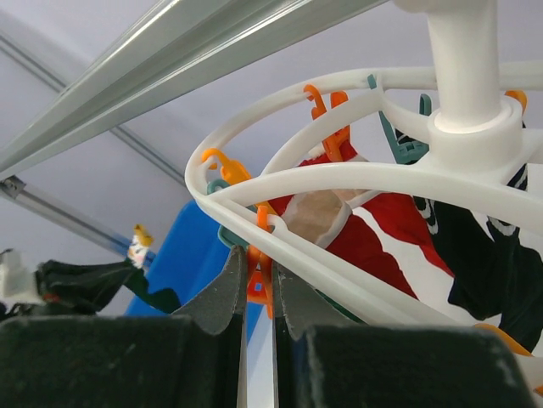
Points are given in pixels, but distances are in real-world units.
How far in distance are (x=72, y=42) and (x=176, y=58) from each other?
0.69 m

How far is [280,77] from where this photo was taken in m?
0.55

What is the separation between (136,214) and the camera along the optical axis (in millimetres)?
931

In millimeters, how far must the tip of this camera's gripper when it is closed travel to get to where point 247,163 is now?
718

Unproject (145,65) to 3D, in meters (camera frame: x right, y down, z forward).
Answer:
(-0.053, -0.059, 0.140)

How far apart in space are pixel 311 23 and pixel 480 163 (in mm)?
61

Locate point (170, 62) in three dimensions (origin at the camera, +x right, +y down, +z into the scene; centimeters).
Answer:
(-4.1, -5.8, 13.3)

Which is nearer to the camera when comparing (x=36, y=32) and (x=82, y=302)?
(x=82, y=302)

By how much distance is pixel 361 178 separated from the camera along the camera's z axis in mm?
114

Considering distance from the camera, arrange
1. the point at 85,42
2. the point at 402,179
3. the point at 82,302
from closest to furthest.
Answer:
the point at 402,179 < the point at 82,302 < the point at 85,42

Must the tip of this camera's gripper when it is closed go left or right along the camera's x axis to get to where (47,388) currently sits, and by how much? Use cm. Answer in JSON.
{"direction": "left", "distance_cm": 1.7}

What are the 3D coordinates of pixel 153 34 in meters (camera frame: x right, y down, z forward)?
(-0.043, -0.062, 0.120)

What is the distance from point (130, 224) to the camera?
3.015 feet

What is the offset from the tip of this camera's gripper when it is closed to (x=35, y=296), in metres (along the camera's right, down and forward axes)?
(-0.306, 0.097, 0.282)

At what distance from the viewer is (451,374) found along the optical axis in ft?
0.10

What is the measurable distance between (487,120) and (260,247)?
77mm

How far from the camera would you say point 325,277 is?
97 millimetres

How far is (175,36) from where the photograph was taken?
0.385ft

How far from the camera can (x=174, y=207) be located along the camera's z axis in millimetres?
1014

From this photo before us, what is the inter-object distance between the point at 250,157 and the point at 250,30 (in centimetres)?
72.4

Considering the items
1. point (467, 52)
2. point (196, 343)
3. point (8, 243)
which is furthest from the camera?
point (8, 243)

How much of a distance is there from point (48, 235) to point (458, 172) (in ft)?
2.96

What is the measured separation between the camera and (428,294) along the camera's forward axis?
1.619 feet

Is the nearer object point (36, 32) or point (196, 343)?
point (196, 343)

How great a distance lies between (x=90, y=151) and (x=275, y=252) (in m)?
0.88

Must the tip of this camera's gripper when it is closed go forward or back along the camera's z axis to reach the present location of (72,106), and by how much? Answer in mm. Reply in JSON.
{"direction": "forward", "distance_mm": 47}

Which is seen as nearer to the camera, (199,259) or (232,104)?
(232,104)
